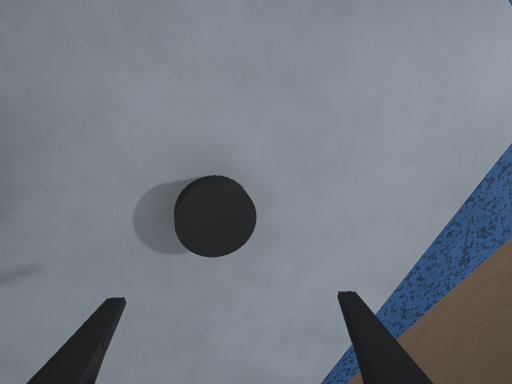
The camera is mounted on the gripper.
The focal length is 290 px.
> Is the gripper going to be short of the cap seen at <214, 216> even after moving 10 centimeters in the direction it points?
no
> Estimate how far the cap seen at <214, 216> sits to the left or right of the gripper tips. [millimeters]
left: 15 millimeters
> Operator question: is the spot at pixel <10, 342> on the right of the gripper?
no
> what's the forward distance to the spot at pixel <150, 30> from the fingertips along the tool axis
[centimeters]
9.6 centimeters
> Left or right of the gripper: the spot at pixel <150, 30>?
left
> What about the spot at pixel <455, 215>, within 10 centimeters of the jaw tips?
no
